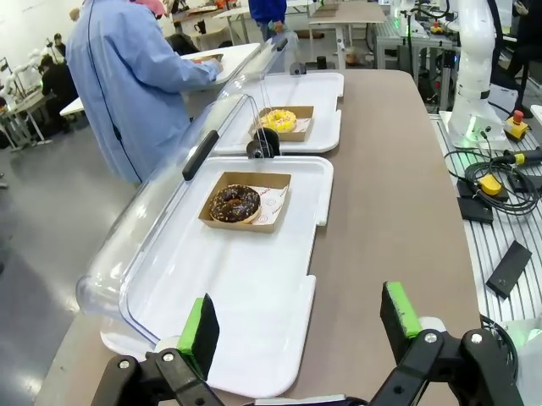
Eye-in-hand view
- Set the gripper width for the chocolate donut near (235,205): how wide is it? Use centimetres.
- Around 8.8 cm, I'd say.
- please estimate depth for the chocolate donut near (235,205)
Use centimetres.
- 52.7 cm or so.
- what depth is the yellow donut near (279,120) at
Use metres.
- The yellow donut near (279,120) sits about 0.723 m away.
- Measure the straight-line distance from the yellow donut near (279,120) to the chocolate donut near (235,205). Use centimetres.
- roughly 29.6 cm
